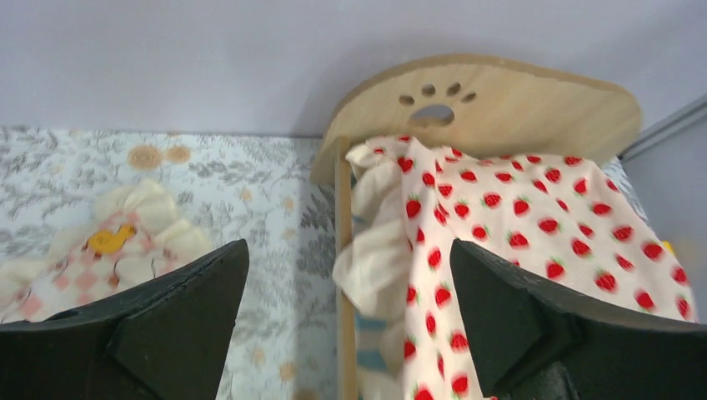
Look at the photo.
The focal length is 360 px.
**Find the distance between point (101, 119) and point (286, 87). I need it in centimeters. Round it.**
23 cm

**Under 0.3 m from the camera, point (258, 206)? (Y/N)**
N

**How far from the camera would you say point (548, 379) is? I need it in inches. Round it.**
3 in

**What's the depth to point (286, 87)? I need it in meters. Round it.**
0.44 m

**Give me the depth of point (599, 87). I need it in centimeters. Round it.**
35 cm

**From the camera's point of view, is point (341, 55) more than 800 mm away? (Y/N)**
N

